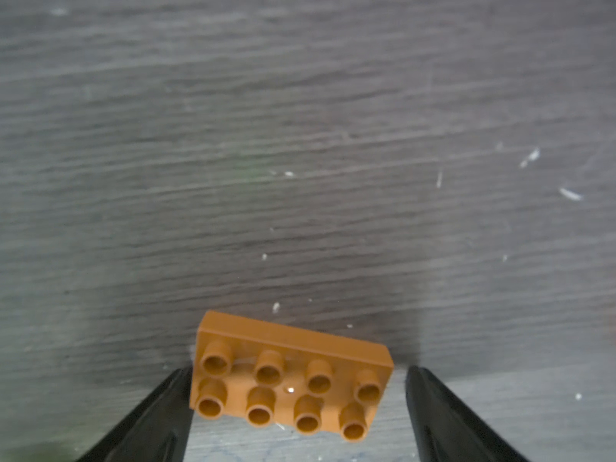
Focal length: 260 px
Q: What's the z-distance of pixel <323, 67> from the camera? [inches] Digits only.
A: 2.5
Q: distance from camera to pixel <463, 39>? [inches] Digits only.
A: 2.4
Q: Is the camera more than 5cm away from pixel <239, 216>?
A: yes
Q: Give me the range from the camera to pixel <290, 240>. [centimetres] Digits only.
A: 7.7
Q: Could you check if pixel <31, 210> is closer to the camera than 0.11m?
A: yes
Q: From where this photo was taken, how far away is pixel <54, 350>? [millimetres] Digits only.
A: 90
